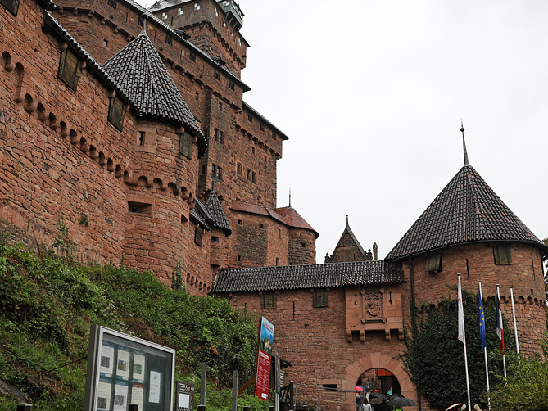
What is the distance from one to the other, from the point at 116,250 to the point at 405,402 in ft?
31.2

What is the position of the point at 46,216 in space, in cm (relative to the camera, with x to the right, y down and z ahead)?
(-562, 28, 1374)

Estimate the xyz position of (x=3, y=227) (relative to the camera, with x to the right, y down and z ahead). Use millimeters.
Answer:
(-5825, 473, 11967)

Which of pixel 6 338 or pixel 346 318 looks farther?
pixel 346 318

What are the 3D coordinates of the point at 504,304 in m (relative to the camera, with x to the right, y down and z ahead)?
(8.35, 3.61, 20.16)

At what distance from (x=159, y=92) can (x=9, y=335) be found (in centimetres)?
1297

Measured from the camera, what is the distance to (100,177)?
16.4 metres

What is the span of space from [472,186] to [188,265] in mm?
12047

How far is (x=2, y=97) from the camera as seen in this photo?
41.6 feet

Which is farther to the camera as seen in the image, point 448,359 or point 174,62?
point 174,62

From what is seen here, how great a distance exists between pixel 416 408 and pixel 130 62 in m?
16.3

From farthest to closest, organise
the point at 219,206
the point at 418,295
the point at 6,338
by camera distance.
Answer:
1. the point at 219,206
2. the point at 418,295
3. the point at 6,338

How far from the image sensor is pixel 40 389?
277 inches

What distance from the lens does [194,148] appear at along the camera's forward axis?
20080 millimetres

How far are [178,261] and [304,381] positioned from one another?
800 cm

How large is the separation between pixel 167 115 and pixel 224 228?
9391 mm

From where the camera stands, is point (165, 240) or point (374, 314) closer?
point (165, 240)

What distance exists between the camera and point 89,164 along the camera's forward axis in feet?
52.4

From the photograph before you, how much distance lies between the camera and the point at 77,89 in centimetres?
1548

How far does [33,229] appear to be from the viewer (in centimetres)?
1311

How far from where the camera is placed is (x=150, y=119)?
18.6 m

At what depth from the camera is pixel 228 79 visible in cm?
4107

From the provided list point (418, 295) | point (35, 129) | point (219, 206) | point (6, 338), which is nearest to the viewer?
point (6, 338)
